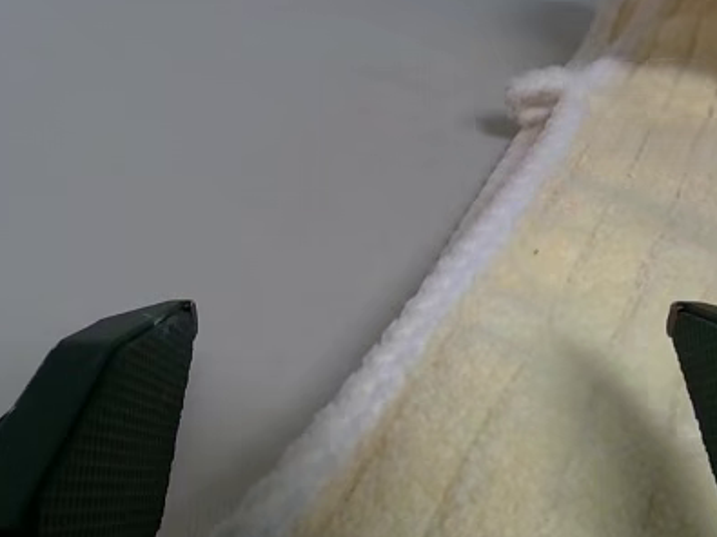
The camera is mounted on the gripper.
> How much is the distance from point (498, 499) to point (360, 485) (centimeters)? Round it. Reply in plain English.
The real-world distance between point (498, 499) and point (360, 485) is approximately 2 cm.
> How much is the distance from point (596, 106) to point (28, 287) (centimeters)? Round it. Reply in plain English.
The real-world distance between point (596, 106) and point (28, 287) is approximately 15 cm.
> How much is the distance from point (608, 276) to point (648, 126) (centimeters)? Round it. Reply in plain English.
The real-world distance between point (608, 276) and point (648, 126) is approximately 7 cm.
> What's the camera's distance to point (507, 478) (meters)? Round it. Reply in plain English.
The estimated depth of point (507, 478) from the camera is 0.10 m.
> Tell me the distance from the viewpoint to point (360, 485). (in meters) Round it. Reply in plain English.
The distance between the lens and point (360, 485) is 0.10 m.
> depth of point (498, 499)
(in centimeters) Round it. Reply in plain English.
The z-distance from the camera to point (498, 499) is 10 cm.
